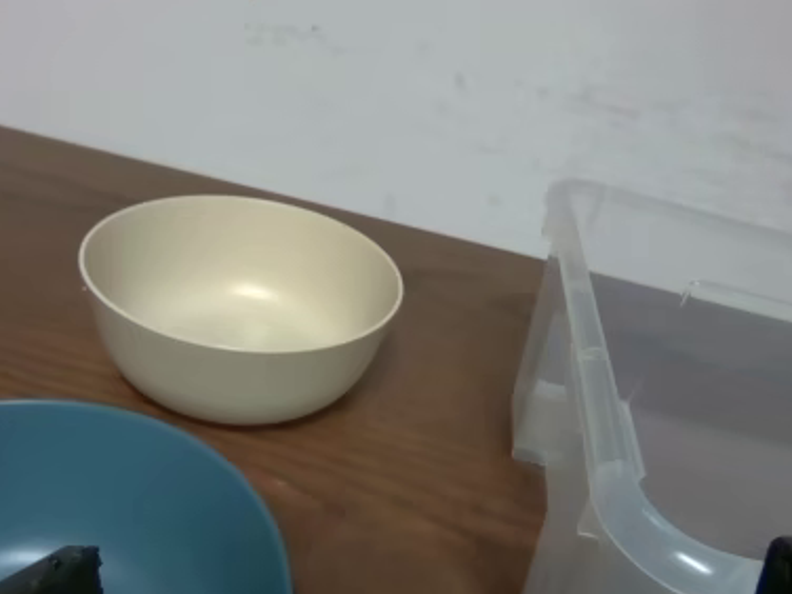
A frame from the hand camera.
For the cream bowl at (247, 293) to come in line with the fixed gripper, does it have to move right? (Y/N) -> Y.
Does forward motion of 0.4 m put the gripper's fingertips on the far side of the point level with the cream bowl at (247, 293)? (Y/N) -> Y.
